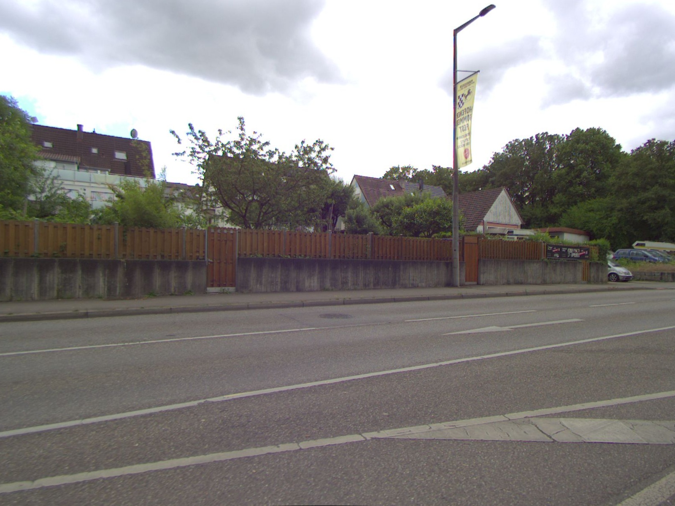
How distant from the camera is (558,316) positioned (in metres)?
10.5

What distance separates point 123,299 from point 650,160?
202ft

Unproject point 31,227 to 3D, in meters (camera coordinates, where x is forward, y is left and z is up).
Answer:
(10.62, 8.00, 0.64)

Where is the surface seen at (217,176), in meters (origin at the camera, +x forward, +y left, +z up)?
(16.56, 4.84, 2.95)

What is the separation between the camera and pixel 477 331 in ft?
26.9

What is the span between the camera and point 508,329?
27.9 feet

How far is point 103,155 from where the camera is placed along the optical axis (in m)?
41.1

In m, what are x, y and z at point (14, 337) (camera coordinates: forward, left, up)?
(6.51, 5.19, -1.31)

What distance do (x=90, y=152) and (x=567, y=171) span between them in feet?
208

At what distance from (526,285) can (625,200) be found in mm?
44116

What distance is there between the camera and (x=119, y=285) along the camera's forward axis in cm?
1157

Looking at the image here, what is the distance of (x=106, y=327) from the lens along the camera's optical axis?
746cm

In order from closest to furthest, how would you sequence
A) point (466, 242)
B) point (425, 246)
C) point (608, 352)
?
point (608, 352) → point (425, 246) → point (466, 242)

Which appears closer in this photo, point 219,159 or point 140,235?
point 140,235

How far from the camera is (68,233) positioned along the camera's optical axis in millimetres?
11098

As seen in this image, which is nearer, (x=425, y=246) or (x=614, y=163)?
(x=425, y=246)

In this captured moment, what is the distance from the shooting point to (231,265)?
1349cm

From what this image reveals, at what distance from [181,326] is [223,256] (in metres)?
5.79

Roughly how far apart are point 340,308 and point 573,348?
5.39 m

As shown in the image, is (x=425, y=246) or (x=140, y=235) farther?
(x=425, y=246)

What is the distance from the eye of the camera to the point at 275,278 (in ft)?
46.6

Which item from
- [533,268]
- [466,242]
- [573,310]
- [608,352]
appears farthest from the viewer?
[533,268]

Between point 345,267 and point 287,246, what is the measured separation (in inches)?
96.2
